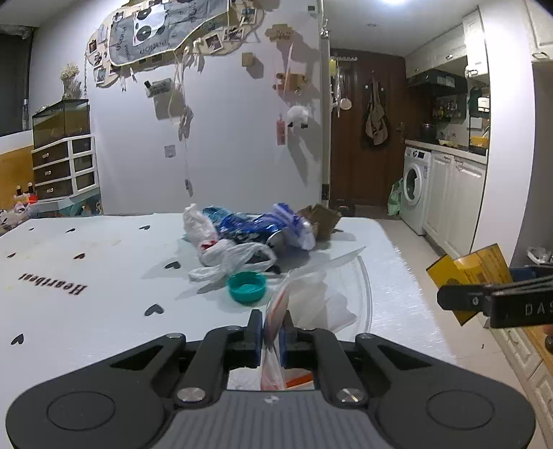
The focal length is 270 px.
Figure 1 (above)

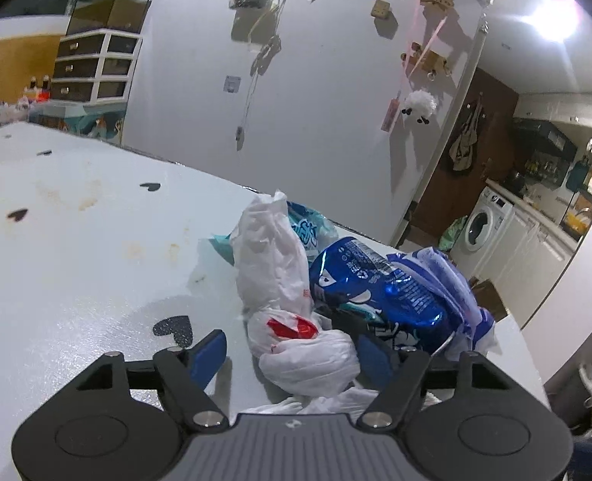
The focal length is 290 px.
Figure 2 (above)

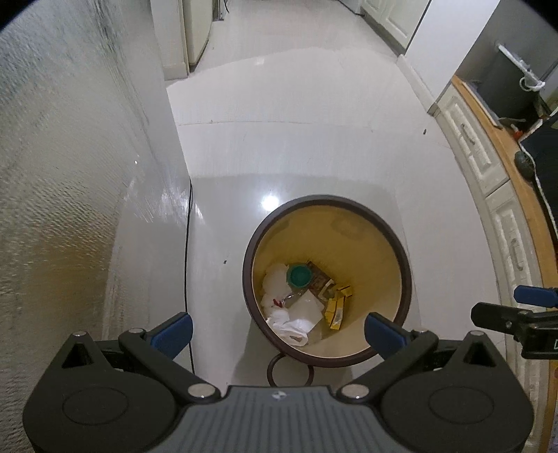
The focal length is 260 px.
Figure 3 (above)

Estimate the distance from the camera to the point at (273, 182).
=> 68.6 centimeters or so.
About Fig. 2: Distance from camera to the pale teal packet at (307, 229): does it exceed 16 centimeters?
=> Yes.
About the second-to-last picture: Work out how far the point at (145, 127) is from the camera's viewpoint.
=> Maybe 96.5 centimeters.
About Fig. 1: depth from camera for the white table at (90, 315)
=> It's about 27.9 centimeters away.
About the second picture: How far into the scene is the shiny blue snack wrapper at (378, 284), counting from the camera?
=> Roughly 17.4 centimeters from the viewpoint.
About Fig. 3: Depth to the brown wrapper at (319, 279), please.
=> About 59.1 centimeters from the camera.
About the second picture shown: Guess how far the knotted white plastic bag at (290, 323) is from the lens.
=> I'd say 13.8 centimeters.
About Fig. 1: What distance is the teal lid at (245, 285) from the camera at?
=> I'd say 34.7 centimeters.
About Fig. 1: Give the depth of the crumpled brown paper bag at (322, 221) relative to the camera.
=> It's 48.6 centimeters away.
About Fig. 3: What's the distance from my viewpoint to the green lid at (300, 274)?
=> About 58.2 centimeters from the camera.
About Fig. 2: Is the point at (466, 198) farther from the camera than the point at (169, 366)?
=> Yes.
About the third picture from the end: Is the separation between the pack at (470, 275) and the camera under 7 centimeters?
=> No.
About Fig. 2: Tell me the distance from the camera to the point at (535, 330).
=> It's about 111.3 centimeters away.
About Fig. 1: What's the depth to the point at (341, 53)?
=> That's 265.9 centimeters.
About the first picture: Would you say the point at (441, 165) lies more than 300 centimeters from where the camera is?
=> No.
